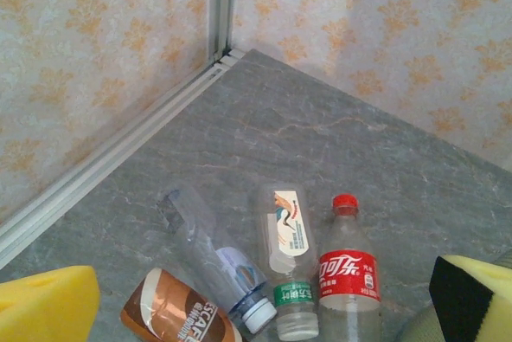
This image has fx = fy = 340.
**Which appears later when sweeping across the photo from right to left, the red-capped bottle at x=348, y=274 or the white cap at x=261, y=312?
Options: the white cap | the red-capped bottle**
the white cap

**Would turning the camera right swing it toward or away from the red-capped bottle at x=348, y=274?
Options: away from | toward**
toward

